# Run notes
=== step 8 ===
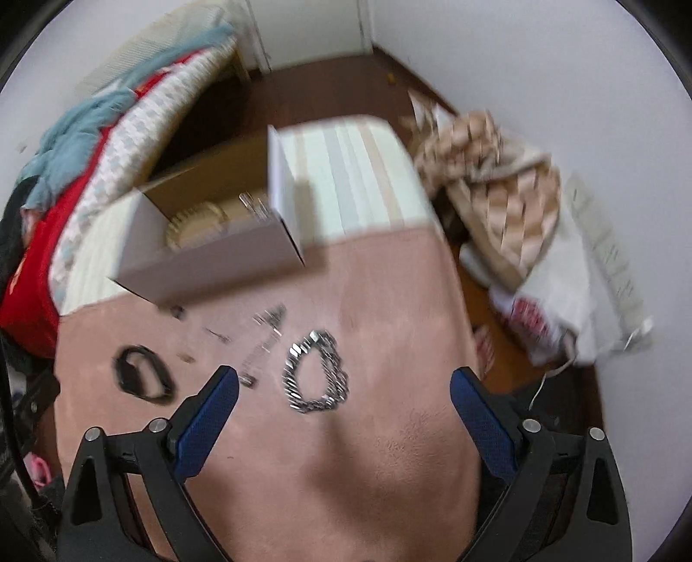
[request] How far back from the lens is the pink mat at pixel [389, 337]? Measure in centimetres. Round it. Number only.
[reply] 21
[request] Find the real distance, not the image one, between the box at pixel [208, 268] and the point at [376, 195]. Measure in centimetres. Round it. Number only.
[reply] 18
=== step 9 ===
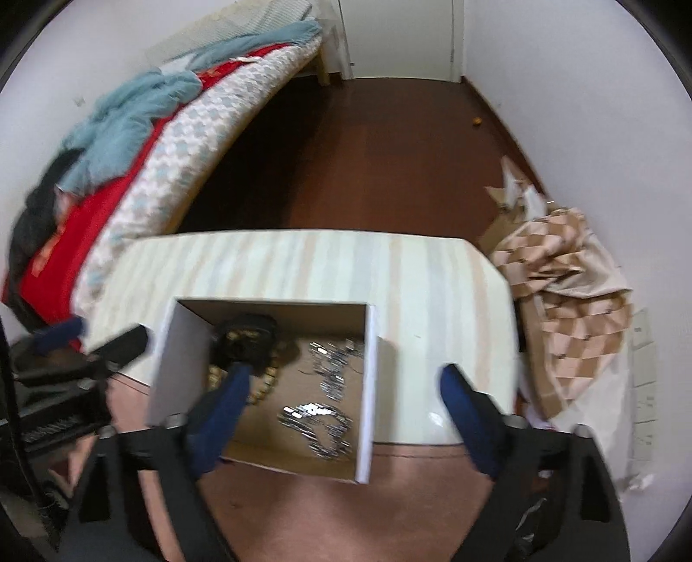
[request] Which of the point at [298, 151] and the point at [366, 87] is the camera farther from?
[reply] point at [366, 87]
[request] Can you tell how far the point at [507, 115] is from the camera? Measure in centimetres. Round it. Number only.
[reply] 96
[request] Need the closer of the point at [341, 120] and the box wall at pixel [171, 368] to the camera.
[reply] box wall at pixel [171, 368]
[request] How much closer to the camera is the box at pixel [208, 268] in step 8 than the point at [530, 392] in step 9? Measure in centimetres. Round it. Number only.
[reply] 29
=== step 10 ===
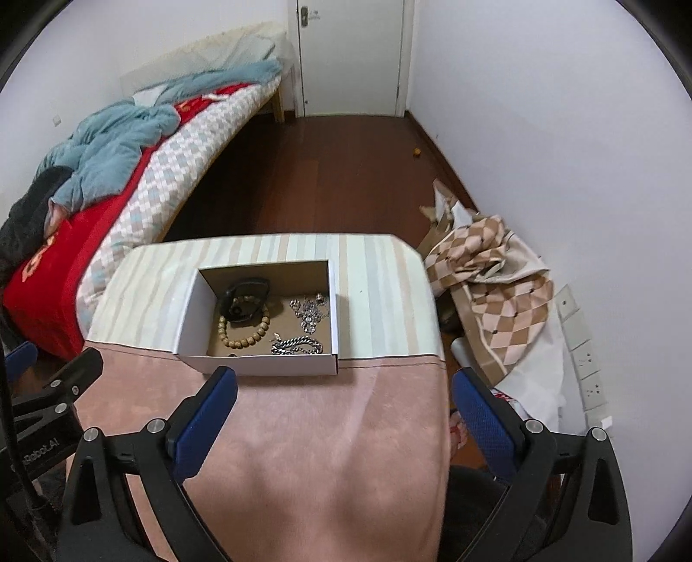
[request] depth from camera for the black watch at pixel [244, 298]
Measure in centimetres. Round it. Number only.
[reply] 36
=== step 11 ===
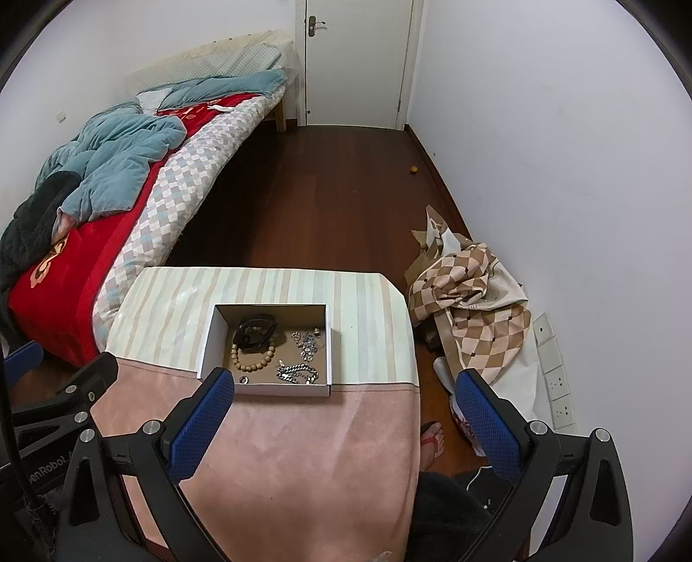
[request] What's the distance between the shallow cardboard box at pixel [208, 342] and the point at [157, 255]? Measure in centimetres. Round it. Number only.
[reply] 39
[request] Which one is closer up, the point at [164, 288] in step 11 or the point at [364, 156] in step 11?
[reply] point at [164, 288] in step 11
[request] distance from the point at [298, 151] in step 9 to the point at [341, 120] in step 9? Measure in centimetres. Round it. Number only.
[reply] 37
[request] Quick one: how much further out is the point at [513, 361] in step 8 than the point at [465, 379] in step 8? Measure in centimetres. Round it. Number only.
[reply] 49
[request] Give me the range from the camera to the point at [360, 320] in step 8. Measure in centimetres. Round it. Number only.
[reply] 21
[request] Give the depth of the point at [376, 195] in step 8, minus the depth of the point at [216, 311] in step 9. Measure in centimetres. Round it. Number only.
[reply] 4
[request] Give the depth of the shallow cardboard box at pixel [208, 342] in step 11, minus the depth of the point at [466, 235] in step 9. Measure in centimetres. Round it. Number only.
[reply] -48
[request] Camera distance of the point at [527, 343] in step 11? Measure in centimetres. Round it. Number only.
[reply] 68
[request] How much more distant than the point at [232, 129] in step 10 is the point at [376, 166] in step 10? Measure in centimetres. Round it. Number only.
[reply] 51
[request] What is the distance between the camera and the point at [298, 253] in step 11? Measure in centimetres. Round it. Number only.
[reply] 114
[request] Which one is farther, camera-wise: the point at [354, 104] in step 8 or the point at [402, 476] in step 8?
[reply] point at [354, 104] in step 8
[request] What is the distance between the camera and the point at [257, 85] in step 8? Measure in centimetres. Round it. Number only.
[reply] 143
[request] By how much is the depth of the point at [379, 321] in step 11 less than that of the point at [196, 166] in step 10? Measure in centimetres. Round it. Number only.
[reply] 21
